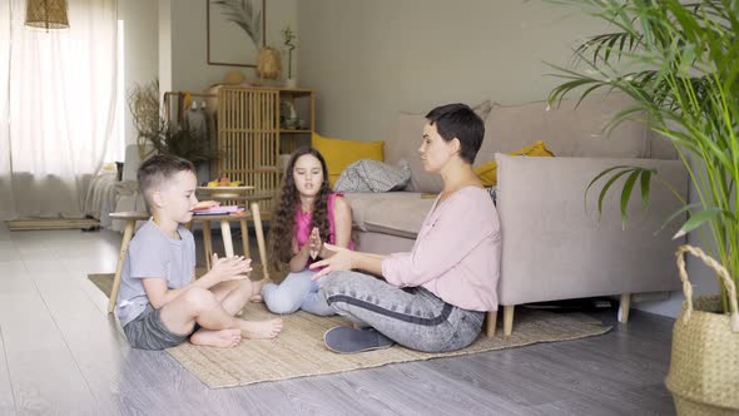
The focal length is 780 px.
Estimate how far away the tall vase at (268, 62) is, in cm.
611.7
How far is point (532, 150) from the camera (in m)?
3.211
